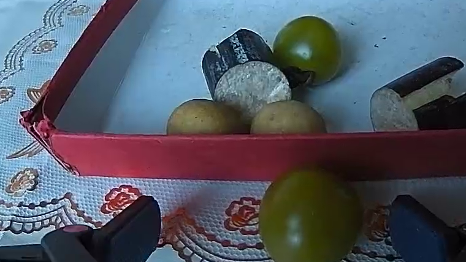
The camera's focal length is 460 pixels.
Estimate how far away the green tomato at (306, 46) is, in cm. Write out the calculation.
Physical span ~ 3.3 cm
Opposite edges: (292, 21), (326, 81)
Span in the image = sqrt((326 - 292)**2 + (81 - 21)**2) = 69 px
Distance = focal length * physical span / span in the image = 460 * 3.3 / 69 = 22.0 cm
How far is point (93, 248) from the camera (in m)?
0.099
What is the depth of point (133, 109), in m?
0.220
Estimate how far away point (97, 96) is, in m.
0.215
